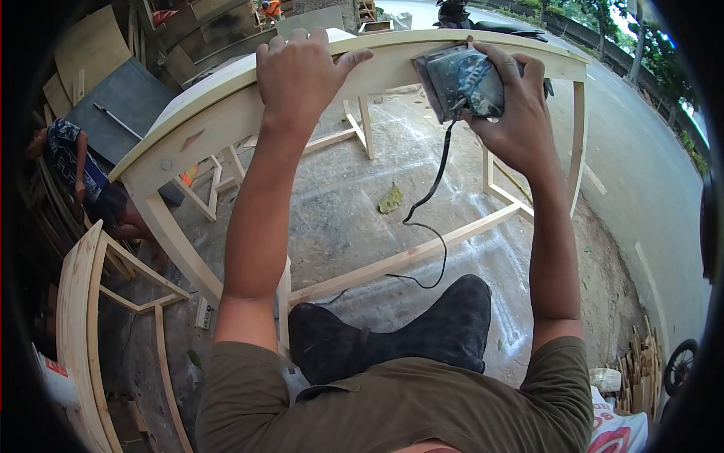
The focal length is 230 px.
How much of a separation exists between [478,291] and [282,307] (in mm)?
671

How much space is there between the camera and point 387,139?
4.682 feet

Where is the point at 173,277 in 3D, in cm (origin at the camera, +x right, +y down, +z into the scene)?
(-122.2, 33.1, 107.5)

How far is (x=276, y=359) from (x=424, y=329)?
1.542 feet

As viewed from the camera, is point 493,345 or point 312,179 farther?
point 312,179

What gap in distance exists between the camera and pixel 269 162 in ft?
0.75

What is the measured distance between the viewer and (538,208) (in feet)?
0.75

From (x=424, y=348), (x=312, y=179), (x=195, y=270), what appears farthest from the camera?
(x=312, y=179)

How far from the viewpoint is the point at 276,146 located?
0.22 metres

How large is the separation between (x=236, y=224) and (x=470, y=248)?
992mm

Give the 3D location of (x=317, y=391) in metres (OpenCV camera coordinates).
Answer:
(-0.066, 0.229, 0.255)

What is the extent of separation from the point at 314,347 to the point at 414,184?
95.4 centimetres

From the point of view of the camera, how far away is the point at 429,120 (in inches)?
60.40

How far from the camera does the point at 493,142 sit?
0.21 m

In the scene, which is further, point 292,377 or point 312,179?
point 312,179

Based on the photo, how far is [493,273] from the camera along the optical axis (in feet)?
2.99

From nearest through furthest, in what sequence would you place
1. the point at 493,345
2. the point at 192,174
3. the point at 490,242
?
1. the point at 493,345
2. the point at 490,242
3. the point at 192,174

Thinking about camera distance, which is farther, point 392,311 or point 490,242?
point 490,242

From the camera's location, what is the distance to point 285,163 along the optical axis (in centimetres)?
23.2

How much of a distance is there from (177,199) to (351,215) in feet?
4.78

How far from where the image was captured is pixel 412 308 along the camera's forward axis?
0.90 m

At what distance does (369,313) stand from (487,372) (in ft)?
1.90

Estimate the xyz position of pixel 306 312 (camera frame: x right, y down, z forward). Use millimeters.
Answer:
(-189, 280, 693)
